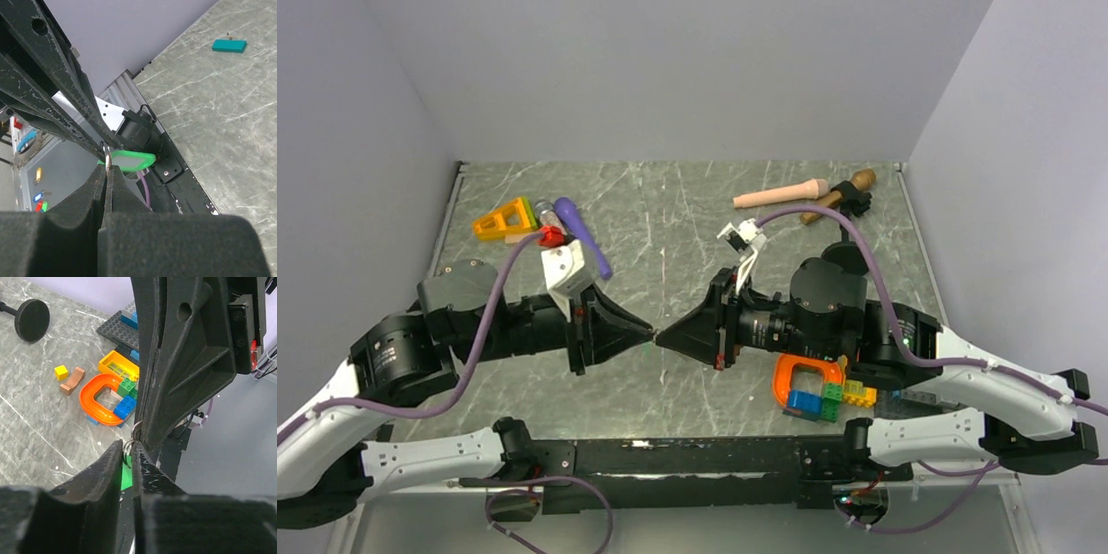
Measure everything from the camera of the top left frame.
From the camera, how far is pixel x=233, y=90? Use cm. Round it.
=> 57 centimeters
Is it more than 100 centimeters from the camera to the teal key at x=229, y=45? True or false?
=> False
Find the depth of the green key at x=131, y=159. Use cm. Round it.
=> 17 centimeters
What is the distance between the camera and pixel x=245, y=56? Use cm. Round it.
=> 59 centimeters
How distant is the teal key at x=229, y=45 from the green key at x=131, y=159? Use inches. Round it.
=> 21 inches
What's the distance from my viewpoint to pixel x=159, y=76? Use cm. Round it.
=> 71 centimeters
